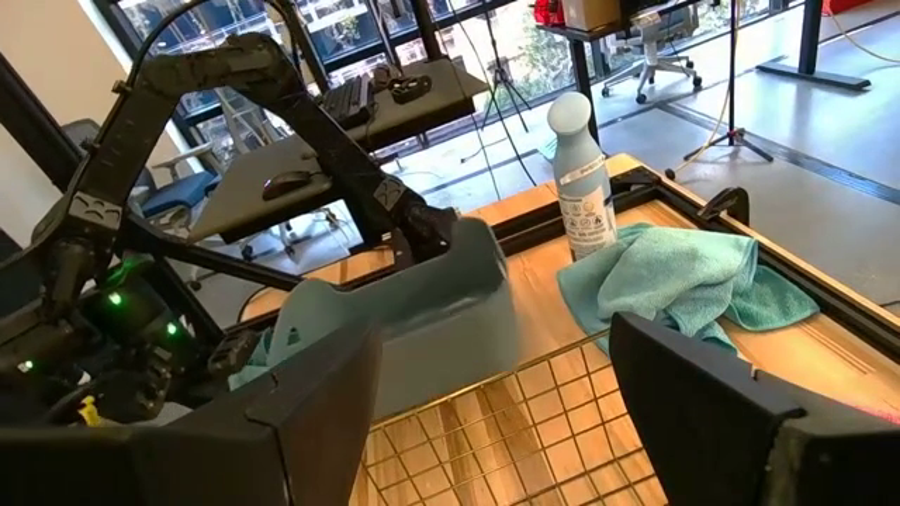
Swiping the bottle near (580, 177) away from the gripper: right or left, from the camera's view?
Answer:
Right
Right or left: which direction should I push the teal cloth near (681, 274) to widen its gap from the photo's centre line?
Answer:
Right
